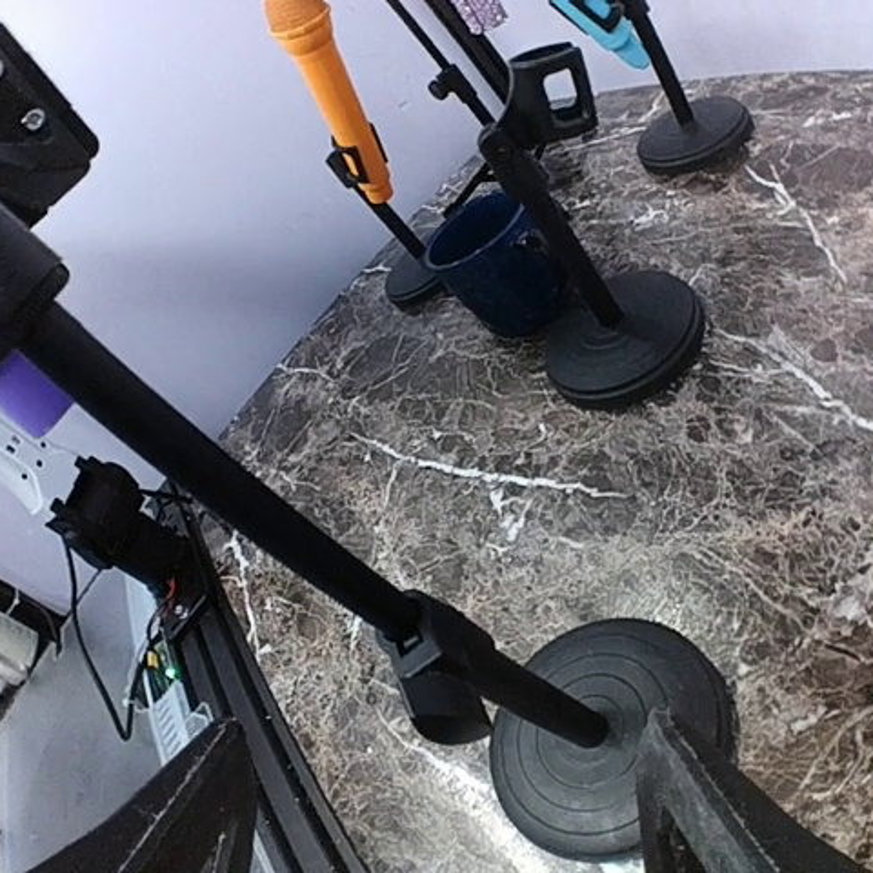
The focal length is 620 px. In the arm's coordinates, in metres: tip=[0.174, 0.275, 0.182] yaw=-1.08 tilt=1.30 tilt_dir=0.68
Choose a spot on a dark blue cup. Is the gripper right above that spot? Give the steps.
Dark blue cup: at (488, 255)
Spot straight below the gripper: (708, 835)
Offset right in the image ≈ -0.031 m
Offset up in the image ≈ 0.349 m
Image right, in the arm's axes = (cos(yaw), sin(yaw)) = (cos(-1.08), sin(-1.08)) = (0.471, -0.882)
Image up, in the arm's axes = (-sin(yaw), cos(yaw)) = (0.882, 0.471)
Move = offset right × image right + offset up × image up = -0.031 × (0.471, -0.882) + 0.349 × (0.882, 0.471) = (0.293, 0.192) m
Goal = tip + move = (0.174, 0.275) + (0.293, 0.192) = (0.467, 0.467) m
Length of the move = √(0.293² + 0.192²) = 0.350 m
Lined up (within 0.02 m)? 0.350 ≥ 0.02, so no
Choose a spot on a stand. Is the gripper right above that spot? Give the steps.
Stand: at (621, 346)
Spot straight below the gripper: (708, 835)
Offset right in the image ≈ 0.022 m (measured parallel to the ground, though from here the point appears left of the landing spot)
Offset up in the image ≈ 0.270 m
Image right, in the arm's axes = (cos(yaw), sin(yaw)) = (cos(-1.08), sin(-1.08)) = (0.471, -0.882)
Image up, in the arm's axes = (-sin(yaw), cos(yaw)) = (0.882, 0.471)
Move = offset right × image right + offset up × image up = 0.022 × (0.471, -0.882) + 0.270 × (0.882, 0.471) = (0.249, 0.108) m
Goal = tip + move = (0.174, 0.275) + (0.249, 0.108) = (0.423, 0.383) m
Length of the move = √(0.249² + 0.108²) = 0.271 m
Lined up (within 0.02 m)? 0.271 ≥ 0.02, so no
